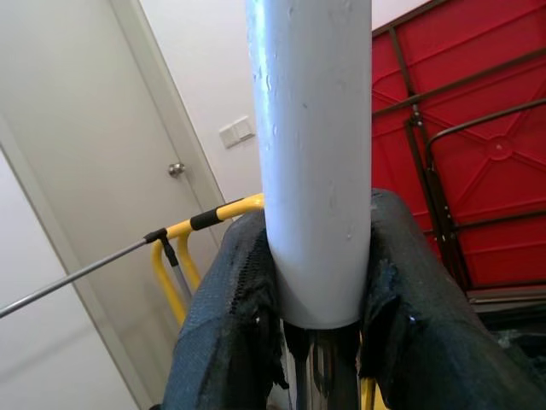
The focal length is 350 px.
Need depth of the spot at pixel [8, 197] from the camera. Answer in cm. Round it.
89 centimeters
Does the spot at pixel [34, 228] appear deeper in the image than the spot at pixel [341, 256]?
yes
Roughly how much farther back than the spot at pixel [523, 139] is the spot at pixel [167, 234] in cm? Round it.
17 centimeters
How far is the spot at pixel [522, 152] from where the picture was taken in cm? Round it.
90 centimeters
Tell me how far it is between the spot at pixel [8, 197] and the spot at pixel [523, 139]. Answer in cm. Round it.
135 centimeters
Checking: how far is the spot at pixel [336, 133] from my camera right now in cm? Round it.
6 centimeters
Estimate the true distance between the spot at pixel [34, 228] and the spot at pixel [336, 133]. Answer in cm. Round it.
108 centimeters
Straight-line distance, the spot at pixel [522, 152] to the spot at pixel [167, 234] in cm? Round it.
102 centimeters
